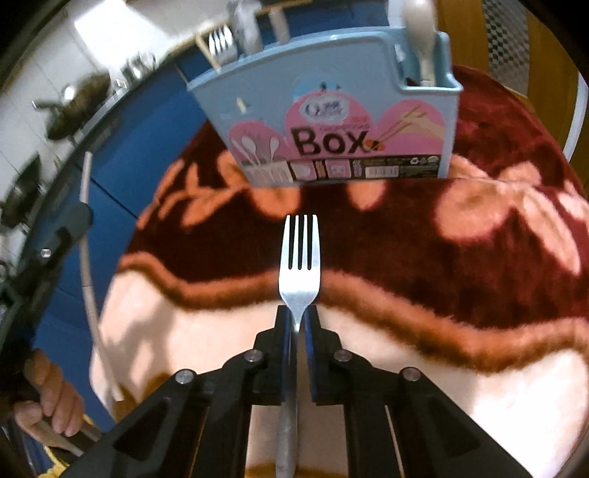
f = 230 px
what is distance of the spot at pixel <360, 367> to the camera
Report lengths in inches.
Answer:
About 2.8 inches.
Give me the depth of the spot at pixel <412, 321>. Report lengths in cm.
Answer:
About 10.5 centimetres.
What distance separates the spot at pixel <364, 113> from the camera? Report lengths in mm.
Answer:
About 115 millimetres.
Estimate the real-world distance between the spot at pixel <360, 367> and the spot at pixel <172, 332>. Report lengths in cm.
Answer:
About 15.7 centimetres.
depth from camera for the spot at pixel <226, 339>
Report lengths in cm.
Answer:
About 14.1 centimetres.
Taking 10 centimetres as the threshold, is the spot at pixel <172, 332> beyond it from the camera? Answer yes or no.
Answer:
Yes.
